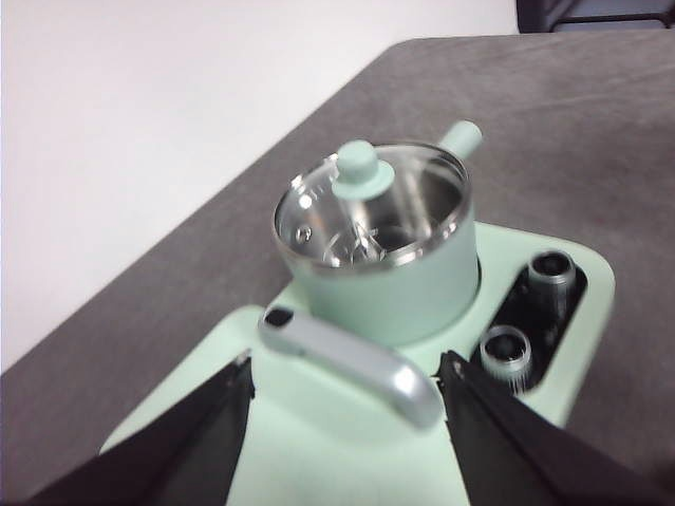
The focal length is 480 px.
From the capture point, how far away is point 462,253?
34.9cm

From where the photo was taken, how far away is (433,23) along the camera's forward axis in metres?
1.138

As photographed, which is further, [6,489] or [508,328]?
[6,489]

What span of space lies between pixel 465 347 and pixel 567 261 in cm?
10.2

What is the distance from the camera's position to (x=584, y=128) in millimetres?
612

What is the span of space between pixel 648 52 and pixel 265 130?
601 mm

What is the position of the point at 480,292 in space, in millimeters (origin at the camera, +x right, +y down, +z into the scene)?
(116, 32, 388)

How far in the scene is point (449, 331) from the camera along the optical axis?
368 mm

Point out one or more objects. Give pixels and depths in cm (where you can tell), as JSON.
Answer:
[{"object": "small steamer", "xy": [397, 280], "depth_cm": 32.7}, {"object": "glass lid", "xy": [370, 205]}, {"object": "chrome handle", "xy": [355, 364], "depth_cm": 29.2}]

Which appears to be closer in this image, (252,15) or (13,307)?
(13,307)

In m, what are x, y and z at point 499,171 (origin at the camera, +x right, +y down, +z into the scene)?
(0.203, -0.102, 0.599)

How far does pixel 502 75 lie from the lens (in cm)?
78.4

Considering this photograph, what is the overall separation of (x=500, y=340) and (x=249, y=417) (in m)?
0.179

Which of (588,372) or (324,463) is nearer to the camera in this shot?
(324,463)

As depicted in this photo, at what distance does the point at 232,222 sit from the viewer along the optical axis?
685mm

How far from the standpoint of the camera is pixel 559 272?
359 millimetres

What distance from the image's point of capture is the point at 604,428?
1.112 feet

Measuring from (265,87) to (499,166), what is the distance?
16.14 inches
